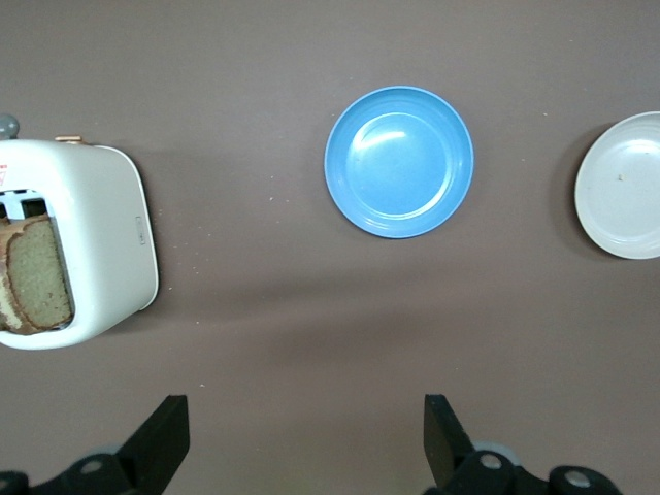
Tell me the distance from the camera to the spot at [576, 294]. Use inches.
Approx. 23.0 in.
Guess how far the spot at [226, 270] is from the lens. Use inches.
Approx. 22.8 in.
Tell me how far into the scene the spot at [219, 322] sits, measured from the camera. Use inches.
Approx. 23.3 in.
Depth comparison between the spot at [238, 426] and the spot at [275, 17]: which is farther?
The spot at [238, 426].
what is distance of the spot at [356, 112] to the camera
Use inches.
Approx. 20.7 in.
